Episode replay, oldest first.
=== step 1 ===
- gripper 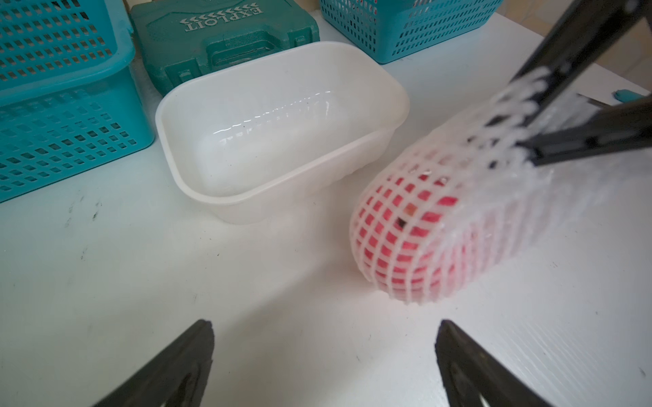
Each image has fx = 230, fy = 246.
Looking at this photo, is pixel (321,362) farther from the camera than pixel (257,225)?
No

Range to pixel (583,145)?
3.5 in

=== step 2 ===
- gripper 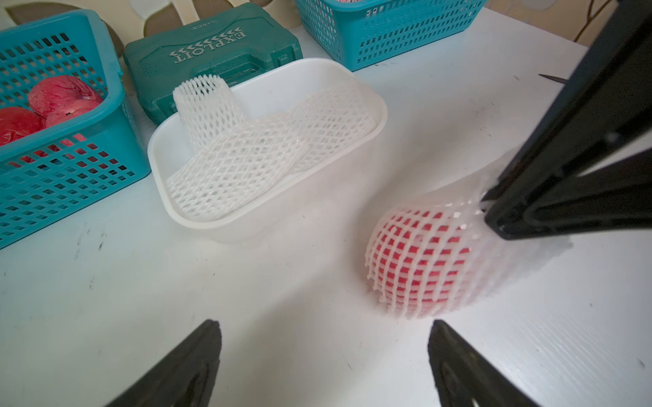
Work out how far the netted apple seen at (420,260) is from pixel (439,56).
16.0 in

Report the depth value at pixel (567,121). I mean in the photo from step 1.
3.6 in

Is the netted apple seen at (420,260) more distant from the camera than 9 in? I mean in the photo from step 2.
No

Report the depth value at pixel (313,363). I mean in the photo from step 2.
7.6 in

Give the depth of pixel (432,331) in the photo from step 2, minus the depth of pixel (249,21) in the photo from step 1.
-9.5 in

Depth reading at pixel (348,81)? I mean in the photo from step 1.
12.3 in

